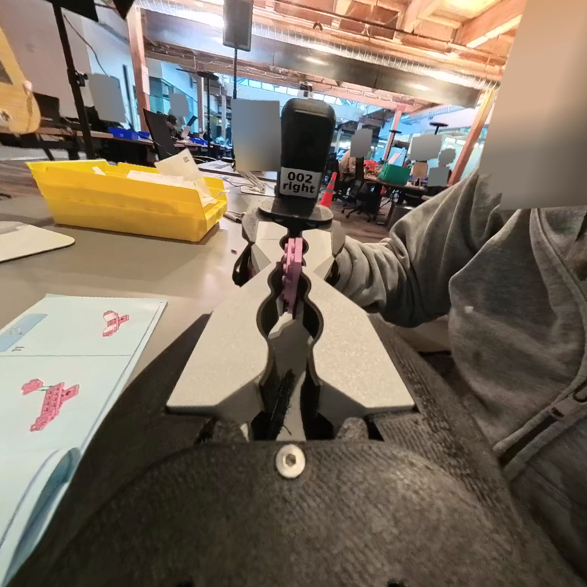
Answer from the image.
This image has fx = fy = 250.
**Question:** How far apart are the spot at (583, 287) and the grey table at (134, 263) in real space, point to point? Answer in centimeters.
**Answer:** 48.8 centimetres

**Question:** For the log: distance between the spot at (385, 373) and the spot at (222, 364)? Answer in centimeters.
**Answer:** 4.9 centimetres

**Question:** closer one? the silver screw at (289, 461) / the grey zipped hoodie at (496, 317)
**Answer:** the silver screw

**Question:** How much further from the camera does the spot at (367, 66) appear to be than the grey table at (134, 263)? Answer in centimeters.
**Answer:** 455.9 centimetres

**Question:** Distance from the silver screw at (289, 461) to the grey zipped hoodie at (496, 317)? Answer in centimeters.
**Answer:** 25.0 centimetres

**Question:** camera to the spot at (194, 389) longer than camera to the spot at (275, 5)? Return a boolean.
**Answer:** false

